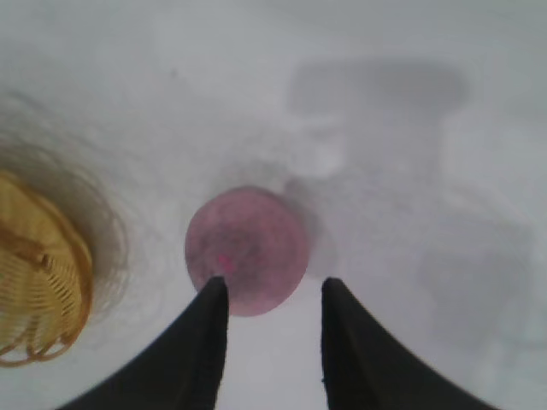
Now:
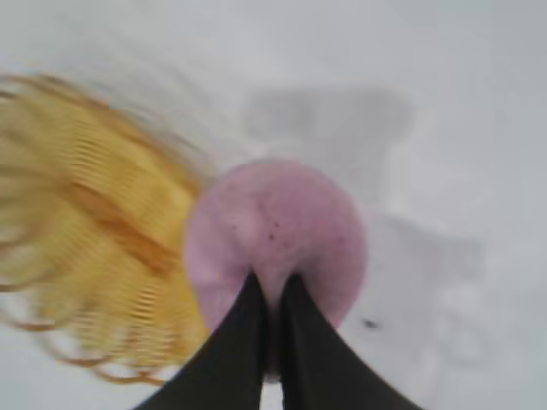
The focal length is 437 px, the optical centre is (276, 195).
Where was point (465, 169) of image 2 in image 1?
[269, 123]
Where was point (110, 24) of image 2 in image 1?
out of view
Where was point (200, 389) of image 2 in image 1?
on the gripper
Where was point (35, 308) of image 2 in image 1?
out of view
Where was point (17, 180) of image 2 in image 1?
out of view
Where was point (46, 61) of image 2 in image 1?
out of view
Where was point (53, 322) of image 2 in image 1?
out of view
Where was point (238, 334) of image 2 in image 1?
on the gripper
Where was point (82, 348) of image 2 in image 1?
out of view
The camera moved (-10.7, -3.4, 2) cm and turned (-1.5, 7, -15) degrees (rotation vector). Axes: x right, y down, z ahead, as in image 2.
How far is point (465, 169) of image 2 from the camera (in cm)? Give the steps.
Match in image 1: (269, 123)
Lens distortion: small
Without the rotation = (269, 123) rotated by (1.5, -7, 15) degrees = (236, 104)
Shift in x = 236 - 465 = -229 px
Pixels from centre = 236 - 276 = -40 px
Depth = (focal length * move right - pixels from centre * move ahead) / shift = (437 * (-10.7) - (-40) * 2) / (-229) = (-4675.9 - (-80)) / (-229) = -4595.9 / (-229) = 20.1 cm
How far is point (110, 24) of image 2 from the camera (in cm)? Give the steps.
Match in image 1: out of view, so can't triangulate
Estimated depth ≈ 21.7 cm
